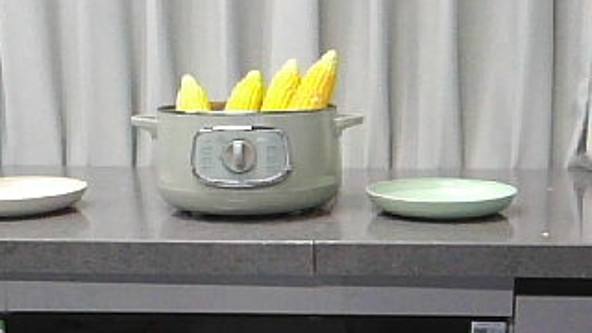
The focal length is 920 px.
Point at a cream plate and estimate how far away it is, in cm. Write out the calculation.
Position in the image: (448, 204)
Edges: (370, 198), (511, 198)
Span in pixels = 511 - 370 = 141 px
True span ~ 17.8 cm
Distance from the camera = focal length * true span / span in pixels = 920 * 17.8 / 141 = 116.1 cm
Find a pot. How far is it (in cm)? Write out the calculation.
Position in the image: (222, 163)
Edges: (154, 160), (339, 160)
Span in pixels = 339 - 154 = 185 px
True span ~ 24.0 cm
Distance from the camera = focal length * true span / span in pixels = 920 * 24.0 / 185 = 119.4 cm
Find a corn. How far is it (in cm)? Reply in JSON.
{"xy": [246, 93], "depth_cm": 129.8}
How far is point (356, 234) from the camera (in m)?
1.089
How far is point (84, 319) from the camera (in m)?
1.096
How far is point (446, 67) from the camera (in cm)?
160.4
